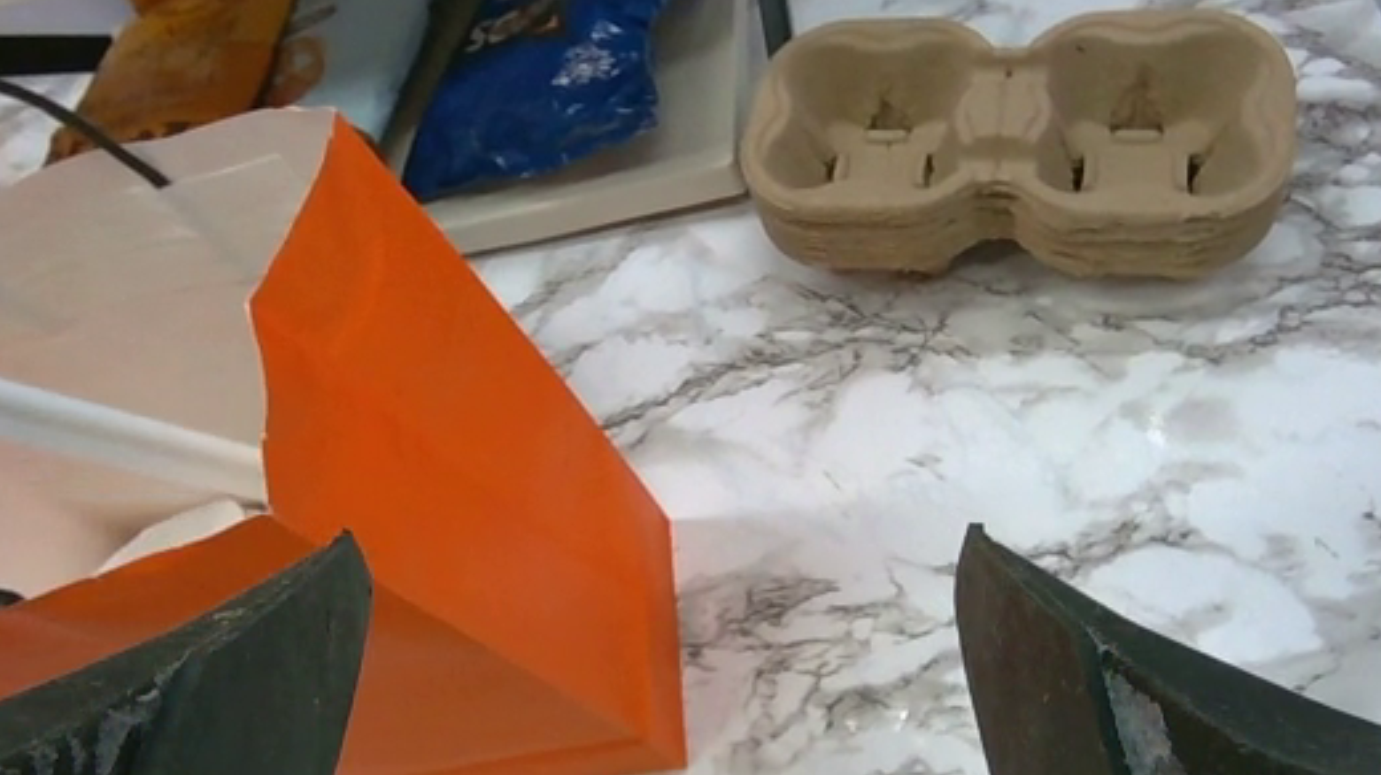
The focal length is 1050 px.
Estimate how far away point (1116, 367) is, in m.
0.45
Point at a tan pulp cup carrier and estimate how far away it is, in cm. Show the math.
Location: (1122, 144)
Opposite edges: (744, 144), (1294, 144)
Apparent size = 1294 - 744 = 550 px
Actual size ≈ 21.4 cm
Depth = focal length * actual size / apparent size = 1050 * 21.4 / 550 = 40.9 cm
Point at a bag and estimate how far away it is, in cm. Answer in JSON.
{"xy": [412, 423], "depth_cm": 26.6}
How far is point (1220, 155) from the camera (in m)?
0.42
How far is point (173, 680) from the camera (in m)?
0.10
